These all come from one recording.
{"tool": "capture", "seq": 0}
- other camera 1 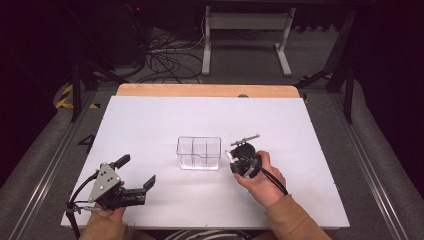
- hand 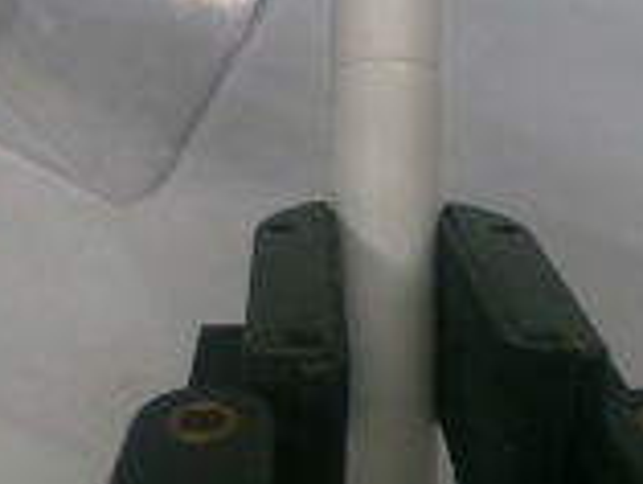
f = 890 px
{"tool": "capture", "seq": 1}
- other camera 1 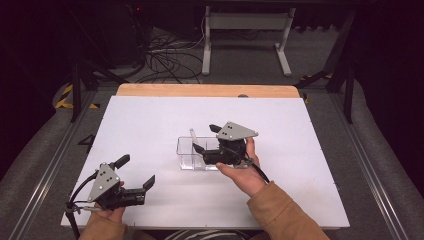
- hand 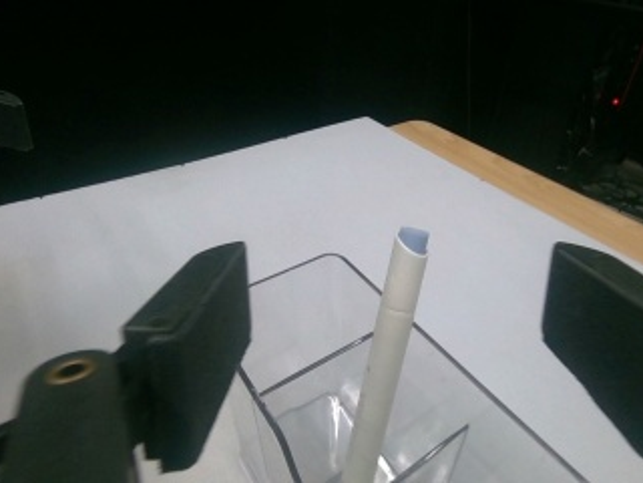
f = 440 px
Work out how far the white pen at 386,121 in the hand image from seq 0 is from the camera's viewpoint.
Close to 0.088 m.

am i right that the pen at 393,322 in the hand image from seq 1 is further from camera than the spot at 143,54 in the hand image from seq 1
no

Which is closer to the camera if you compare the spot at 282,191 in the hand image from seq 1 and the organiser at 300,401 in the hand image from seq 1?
The nearer one is the organiser at 300,401 in the hand image from seq 1.

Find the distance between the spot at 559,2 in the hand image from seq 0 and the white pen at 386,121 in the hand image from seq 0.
Estimated: 0.083 m.

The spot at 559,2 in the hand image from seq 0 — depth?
It's roughly 0.157 m from the lens.

